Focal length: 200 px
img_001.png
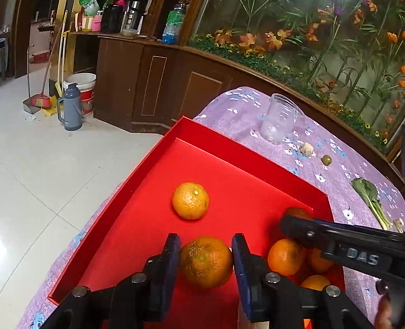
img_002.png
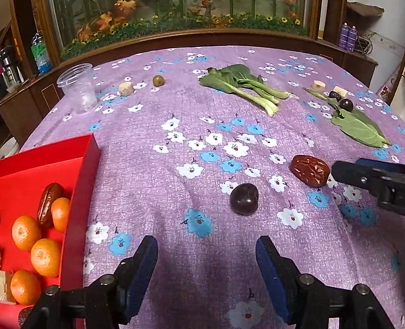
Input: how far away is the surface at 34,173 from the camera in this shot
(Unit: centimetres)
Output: 21.8
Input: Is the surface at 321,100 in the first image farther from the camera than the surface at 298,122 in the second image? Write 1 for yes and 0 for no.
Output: 1
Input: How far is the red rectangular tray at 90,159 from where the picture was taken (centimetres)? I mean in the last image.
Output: 20.8
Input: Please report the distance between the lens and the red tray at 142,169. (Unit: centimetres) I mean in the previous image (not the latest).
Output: 17.7
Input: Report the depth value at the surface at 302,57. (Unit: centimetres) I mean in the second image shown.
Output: 53.9
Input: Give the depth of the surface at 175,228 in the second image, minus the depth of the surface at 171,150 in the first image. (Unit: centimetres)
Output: -7.6
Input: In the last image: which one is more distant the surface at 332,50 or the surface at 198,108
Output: surface at 332,50
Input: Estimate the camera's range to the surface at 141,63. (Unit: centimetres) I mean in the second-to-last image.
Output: 120.8
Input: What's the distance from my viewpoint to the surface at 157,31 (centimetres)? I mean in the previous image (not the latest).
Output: 118.9
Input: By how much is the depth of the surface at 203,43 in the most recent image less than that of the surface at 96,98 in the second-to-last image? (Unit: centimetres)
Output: 36.5
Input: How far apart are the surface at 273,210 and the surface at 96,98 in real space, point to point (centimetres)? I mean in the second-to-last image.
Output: 169.9
